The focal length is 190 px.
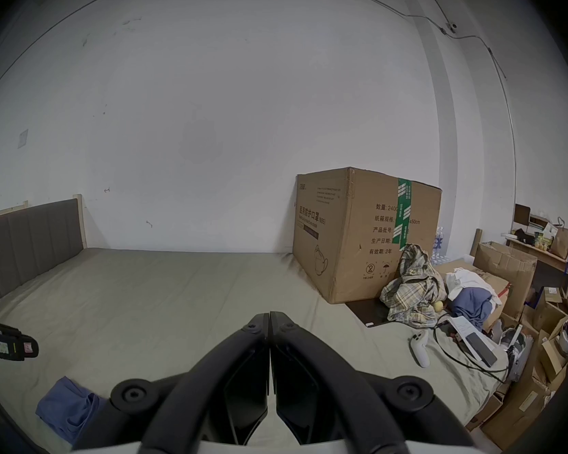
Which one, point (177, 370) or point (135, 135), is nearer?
point (177, 370)

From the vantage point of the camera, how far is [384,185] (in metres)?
0.635

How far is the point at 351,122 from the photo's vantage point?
1.177m

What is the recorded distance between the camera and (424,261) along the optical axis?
62.2cm

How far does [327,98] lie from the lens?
3.633 ft

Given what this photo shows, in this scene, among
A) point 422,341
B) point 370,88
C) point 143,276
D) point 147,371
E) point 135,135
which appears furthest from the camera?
point 370,88

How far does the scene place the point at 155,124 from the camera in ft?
2.995

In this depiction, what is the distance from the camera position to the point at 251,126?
105.5 cm

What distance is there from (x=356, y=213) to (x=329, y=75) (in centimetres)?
110.7

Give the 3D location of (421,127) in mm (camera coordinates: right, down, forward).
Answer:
(1243, -893, 1314)

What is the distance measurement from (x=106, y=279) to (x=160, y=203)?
56.8 cm

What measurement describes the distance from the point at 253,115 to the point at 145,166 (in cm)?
73.8

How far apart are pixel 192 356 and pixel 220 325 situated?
0.143 meters

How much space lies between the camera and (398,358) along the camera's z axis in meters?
0.399

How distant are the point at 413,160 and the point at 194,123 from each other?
167.6 cm

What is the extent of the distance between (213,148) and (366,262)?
3.273 ft

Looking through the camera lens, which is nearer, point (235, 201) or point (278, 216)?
point (235, 201)

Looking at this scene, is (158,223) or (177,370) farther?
(158,223)

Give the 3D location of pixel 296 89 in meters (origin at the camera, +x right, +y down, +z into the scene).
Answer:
(0.095, -0.891, 1.054)

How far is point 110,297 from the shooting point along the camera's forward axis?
0.501 meters

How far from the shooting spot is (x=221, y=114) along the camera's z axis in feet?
3.278

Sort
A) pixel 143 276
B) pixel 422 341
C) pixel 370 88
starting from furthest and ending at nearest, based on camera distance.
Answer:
pixel 370 88
pixel 143 276
pixel 422 341

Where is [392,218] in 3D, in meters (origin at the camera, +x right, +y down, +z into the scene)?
(0.413, -0.034, 0.668)
